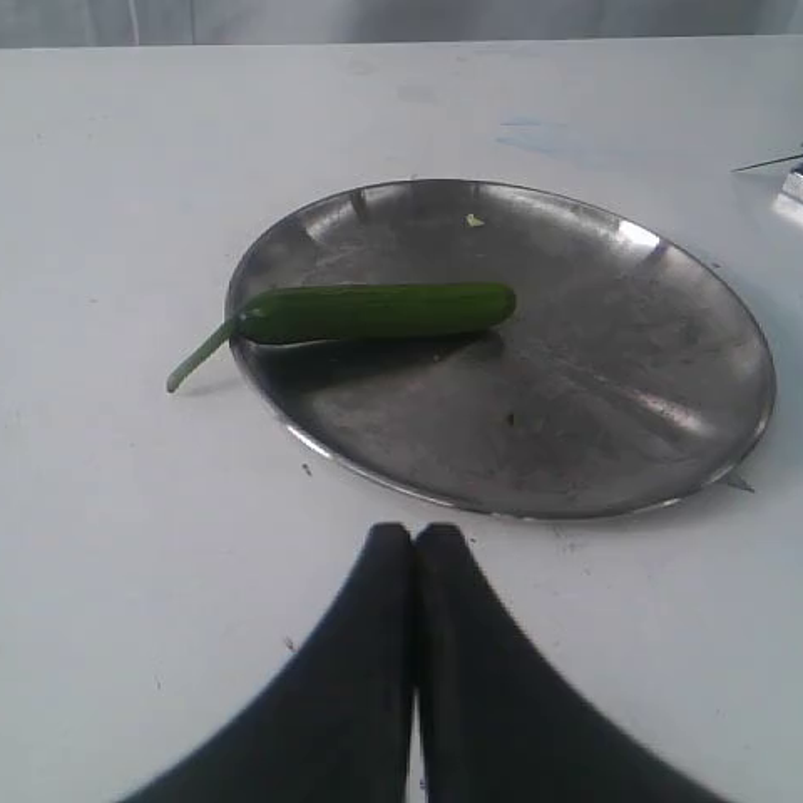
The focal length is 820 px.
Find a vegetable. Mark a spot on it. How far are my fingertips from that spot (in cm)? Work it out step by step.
Where the fingertips would meet: at (415, 583), depth ≈ 12.0 cm
Vegetable: at (373, 313), depth ≈ 34.9 cm
Ahead = object depth - fingertip depth = 34.9 - 12.0 = 22.9 cm
Right of the fingertips ≈ -1.4 cm
Down from the fingertips ≈ -5.3 cm
Total distance = sqrt(ahead^2 + right^2 + down^2) = sqrt(22.9^2 + (-1.4)^2 + (-5.3)^2) = 23.5 cm
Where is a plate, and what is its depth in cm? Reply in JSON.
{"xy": [608, 419], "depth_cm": 34.2}
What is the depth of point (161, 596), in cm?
25.9
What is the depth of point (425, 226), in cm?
44.3
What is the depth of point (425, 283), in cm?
40.4
